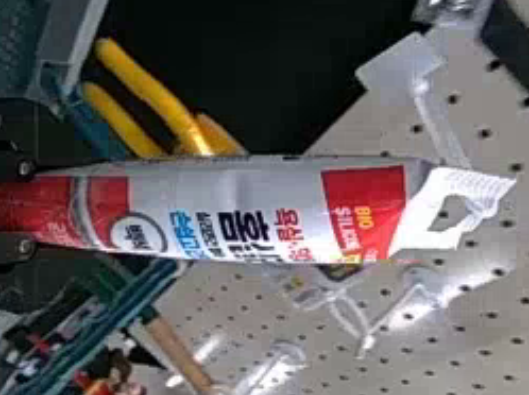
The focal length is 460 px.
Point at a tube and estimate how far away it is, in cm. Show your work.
Location: (230, 209)
Opposite edges: (237, 158), (237, 260)
Size in pixels = 260 - 158 = 102 px
Actual size ~ 2.2 cm
Depth = focal length * actual size / size in pixels = 460 * 2.2 / 102 = 9.9 cm
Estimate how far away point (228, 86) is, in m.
0.37
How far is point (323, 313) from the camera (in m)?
0.42
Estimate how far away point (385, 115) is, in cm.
30.3
